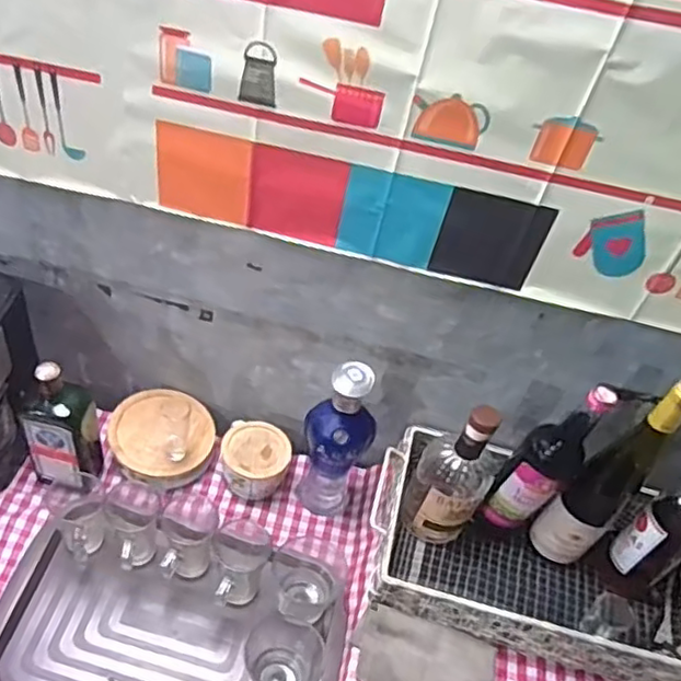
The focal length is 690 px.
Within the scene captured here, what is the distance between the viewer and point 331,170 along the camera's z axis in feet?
2.51

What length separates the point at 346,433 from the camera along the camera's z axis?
857 mm

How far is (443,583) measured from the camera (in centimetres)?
88.7

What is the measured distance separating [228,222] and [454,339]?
0.30 metres

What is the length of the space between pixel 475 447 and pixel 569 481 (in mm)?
129

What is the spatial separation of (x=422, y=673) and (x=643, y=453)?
0.36 m

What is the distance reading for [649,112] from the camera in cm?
67.6

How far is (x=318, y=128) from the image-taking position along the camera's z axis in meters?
0.73

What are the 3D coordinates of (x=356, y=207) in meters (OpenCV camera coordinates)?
(0.010, -0.134, 0.782)

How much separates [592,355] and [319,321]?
1.069 feet

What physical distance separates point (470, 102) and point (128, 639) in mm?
707

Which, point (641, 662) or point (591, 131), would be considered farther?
point (641, 662)

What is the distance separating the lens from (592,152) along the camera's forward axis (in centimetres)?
70.6

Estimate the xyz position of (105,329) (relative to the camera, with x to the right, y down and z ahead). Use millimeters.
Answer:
(-341, -12, 969)

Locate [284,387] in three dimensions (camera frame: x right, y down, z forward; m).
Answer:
(-0.084, 0.072, 0.970)

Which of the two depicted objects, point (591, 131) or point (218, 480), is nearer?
point (591, 131)

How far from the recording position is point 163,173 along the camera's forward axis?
0.79m

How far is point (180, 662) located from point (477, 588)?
401 mm

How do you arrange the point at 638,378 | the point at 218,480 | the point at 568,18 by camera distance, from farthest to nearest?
the point at 218,480 → the point at 638,378 → the point at 568,18

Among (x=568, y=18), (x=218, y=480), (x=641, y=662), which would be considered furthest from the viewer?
(x=218, y=480)

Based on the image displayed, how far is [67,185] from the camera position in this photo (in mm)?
818

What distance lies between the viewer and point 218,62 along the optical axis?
0.70 meters

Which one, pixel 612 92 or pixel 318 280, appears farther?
pixel 318 280
